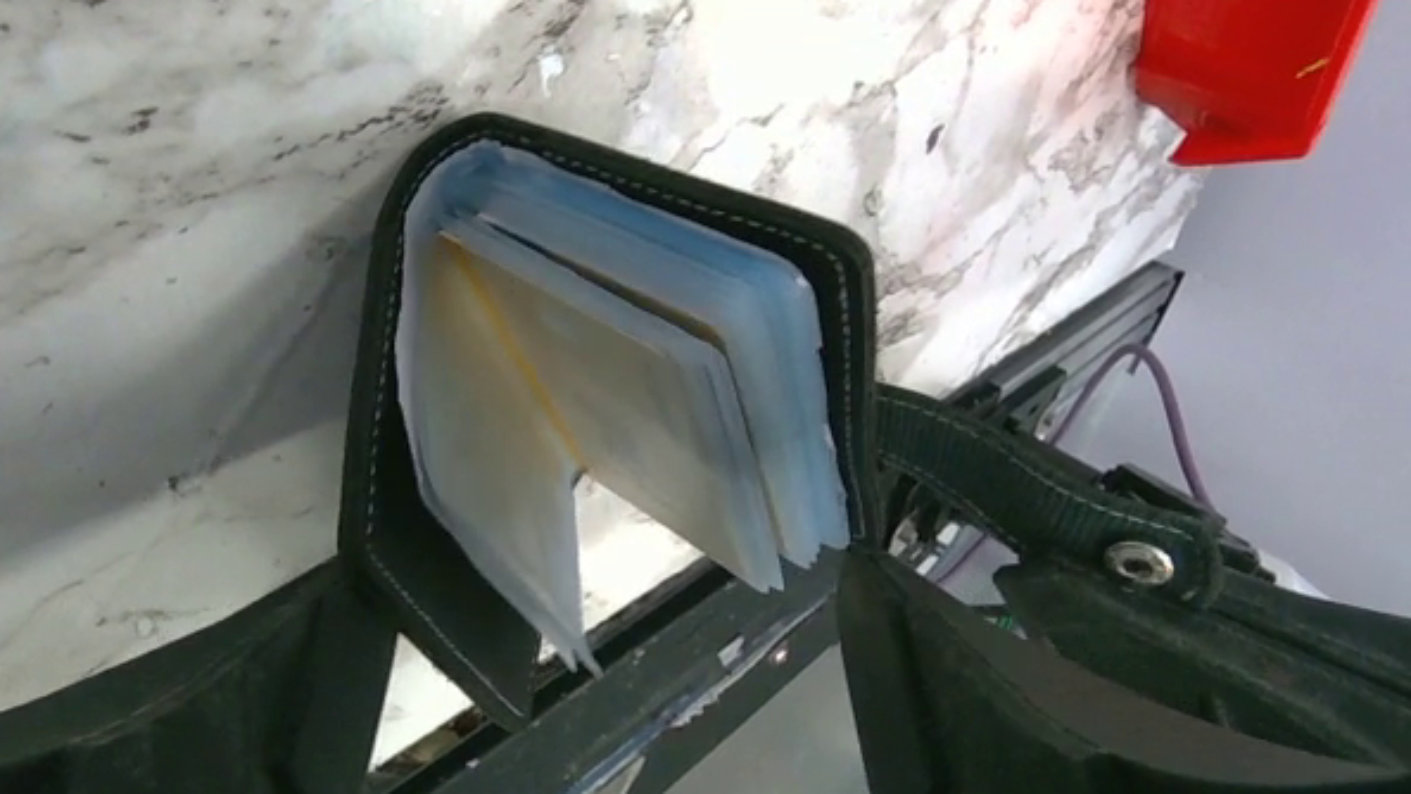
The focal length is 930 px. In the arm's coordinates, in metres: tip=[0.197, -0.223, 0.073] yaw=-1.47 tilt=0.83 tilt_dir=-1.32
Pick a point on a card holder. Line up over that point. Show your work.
Card holder: at (405, 559)
Spot straight below the gripper: (526, 502)
Offset right in the picture ~ -0.024 m
Offset up in the picture ~ 0.007 m (as if seen from straight overhead; perspective puts the point's pixel below the landing spot)
Picture right, in the arm's axes = (cos(yaw), sin(yaw)) = (cos(-1.47), sin(-1.47)) = (0.101, -0.995)
Picture up, in the arm's axes = (-sin(yaw), cos(yaw)) = (0.995, 0.101)
Move = offset right * picture right + offset up * picture up = -0.024 * (0.101, -0.995) + 0.007 * (0.995, 0.101) = (0.005, 0.025) m
Goal = tip + move = (0.197, -0.223) + (0.005, 0.025) = (0.202, -0.198) m
Length of the move = sqrt(0.005**2 + 0.025**2) = 0.025 m
Lined up already (within 0.02 m)? 0.025 >= 0.02, so no
